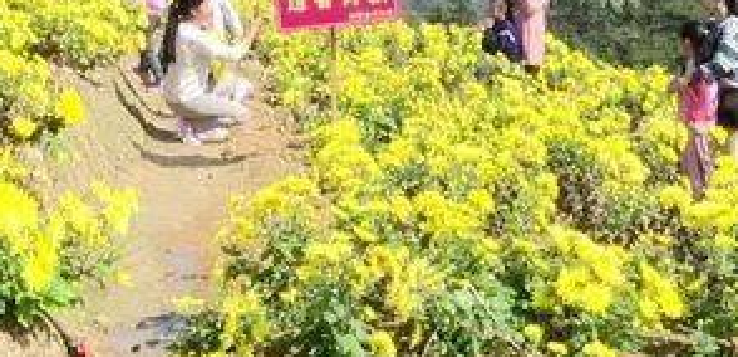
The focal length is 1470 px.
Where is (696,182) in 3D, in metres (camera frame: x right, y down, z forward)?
(2.23, 0.02, 10.09)

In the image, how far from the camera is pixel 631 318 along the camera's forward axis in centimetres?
722

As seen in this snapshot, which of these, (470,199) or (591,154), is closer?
(470,199)

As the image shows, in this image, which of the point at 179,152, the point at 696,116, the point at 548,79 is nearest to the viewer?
the point at 696,116

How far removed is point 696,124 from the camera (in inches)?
388

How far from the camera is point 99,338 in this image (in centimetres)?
781

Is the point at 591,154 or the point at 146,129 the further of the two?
the point at 146,129

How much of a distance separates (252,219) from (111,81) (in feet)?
15.7

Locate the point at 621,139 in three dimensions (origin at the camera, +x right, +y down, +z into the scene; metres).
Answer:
(1.73, -0.27, 10.14)

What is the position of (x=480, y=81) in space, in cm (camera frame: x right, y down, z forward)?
(109, -94, 1430)

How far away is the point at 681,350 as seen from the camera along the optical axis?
8.15 meters

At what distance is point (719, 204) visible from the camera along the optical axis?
25.4ft

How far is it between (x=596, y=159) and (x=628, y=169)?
354 mm

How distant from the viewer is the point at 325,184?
920cm

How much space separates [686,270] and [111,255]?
3284 mm

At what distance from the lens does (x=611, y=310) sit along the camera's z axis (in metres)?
7.21

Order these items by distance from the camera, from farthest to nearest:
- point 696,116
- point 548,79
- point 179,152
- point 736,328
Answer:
point 548,79 > point 179,152 > point 696,116 > point 736,328

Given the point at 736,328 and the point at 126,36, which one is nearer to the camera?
the point at 736,328

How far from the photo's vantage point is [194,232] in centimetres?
994

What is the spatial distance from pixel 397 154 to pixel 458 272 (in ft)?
5.85

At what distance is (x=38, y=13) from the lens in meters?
11.3

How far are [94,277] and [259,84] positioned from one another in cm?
819

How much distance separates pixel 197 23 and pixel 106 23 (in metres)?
1.07
